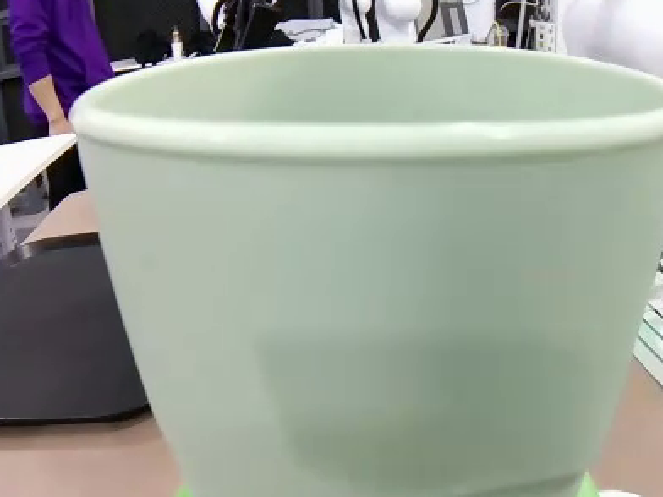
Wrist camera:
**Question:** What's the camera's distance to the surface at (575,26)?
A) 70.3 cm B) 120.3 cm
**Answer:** A) 70.3 cm

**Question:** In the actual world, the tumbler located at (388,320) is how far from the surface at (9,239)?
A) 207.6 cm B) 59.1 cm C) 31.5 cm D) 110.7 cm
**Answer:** D) 110.7 cm

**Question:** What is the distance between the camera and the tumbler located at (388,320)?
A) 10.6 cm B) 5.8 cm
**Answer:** B) 5.8 cm

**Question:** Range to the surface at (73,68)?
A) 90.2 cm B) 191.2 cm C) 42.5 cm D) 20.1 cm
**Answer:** B) 191.2 cm

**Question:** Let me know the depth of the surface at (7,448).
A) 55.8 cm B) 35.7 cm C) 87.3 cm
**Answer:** B) 35.7 cm

